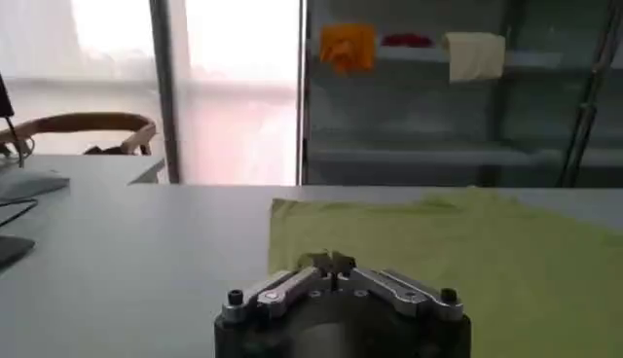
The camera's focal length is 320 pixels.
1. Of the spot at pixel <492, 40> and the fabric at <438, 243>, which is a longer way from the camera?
spot at pixel <492, 40>
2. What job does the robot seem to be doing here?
It seems to be handling a cloth, perhaps to fold or spread it, though the exact step isn't clear.
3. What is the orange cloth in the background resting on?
The orange cloth is draped over a shelf behind the table.
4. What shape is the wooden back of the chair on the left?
The wooden chair back is curved, like an arc.
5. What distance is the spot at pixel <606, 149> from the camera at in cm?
133.8
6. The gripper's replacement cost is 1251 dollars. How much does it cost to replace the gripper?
1251 dollars
